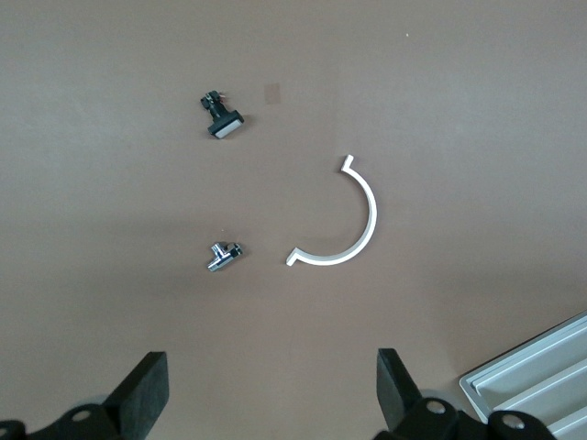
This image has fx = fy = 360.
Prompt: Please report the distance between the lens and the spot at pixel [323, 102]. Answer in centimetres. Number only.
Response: 53.4

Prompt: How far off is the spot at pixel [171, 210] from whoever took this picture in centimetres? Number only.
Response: 56.3

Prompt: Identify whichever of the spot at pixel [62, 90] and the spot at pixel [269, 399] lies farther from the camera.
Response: spot at pixel [269, 399]

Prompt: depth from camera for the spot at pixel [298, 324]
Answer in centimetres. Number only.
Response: 59.5

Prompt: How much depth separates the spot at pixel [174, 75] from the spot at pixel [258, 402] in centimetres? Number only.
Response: 9.4

